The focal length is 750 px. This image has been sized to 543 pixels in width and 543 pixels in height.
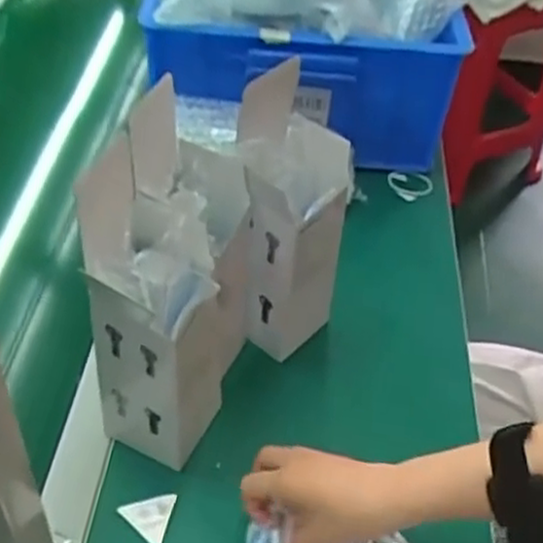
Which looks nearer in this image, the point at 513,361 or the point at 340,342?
the point at 340,342

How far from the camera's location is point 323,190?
23.05 inches

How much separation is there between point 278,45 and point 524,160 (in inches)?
64.68

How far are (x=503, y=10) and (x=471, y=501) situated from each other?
5.439 ft

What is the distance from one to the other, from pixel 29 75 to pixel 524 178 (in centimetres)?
161.3

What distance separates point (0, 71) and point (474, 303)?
1.197 metres

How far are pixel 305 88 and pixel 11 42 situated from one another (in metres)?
0.584

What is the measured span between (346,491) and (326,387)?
0.246 m

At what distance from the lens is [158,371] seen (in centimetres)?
49.8

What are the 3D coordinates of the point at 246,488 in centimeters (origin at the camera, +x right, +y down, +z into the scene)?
(-1.7, 15.2, 52.1)

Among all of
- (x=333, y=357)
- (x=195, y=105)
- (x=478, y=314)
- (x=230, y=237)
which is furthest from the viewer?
(x=478, y=314)

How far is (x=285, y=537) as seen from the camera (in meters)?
0.529

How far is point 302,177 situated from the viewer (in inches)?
22.77

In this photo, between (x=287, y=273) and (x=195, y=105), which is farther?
(x=195, y=105)

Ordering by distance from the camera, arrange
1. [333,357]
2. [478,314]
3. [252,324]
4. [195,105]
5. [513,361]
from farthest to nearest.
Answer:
[478,314] > [513,361] > [195,105] > [333,357] > [252,324]

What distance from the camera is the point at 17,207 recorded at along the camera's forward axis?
4.279ft

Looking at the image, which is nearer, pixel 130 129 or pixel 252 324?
pixel 130 129

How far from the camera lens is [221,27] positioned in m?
0.749

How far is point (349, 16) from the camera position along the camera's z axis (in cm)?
77.6

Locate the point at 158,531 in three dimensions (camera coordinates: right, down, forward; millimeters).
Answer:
(-82, 189, 540)

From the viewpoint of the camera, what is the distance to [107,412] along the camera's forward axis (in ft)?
1.871

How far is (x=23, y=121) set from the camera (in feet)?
4.075

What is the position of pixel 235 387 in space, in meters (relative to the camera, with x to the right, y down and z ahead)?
(-0.034, 0.109, 0.703)
